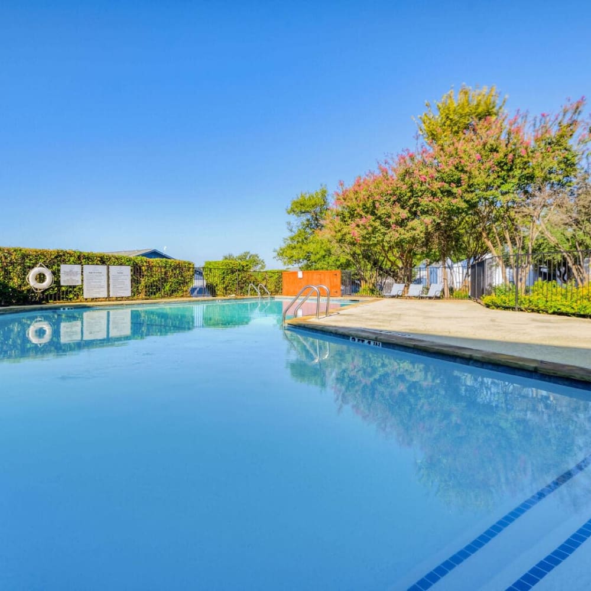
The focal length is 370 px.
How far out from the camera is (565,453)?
2449 millimetres

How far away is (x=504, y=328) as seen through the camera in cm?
668

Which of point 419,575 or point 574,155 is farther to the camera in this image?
point 574,155

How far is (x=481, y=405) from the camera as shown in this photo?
11.2 ft

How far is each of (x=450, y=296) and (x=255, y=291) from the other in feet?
33.9

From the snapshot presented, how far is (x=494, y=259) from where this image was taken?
14555 mm

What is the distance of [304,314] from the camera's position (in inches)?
468

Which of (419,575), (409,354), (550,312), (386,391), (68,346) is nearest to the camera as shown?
(419,575)

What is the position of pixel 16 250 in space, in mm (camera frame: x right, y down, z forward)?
(-9602, -1534, 12766)

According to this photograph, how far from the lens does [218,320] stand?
34.4 ft

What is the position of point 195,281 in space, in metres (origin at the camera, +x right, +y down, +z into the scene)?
(-5.29, -0.74, 19.72)

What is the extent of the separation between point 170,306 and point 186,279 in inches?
155

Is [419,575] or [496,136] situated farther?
[496,136]

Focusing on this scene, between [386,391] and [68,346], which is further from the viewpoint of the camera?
[68,346]

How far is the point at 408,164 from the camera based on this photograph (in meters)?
15.0

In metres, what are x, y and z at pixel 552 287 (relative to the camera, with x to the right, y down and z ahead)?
(6.35, -0.20, 9.18)

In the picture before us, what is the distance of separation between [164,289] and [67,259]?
437cm

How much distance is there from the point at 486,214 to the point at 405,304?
493 centimetres

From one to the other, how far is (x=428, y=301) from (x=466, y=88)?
900cm

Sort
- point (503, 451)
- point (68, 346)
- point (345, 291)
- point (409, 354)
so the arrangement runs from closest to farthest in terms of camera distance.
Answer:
1. point (503, 451)
2. point (409, 354)
3. point (68, 346)
4. point (345, 291)

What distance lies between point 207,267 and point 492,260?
13080mm

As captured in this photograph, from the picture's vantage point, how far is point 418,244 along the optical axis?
17.5 meters

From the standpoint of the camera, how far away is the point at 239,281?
2047 cm
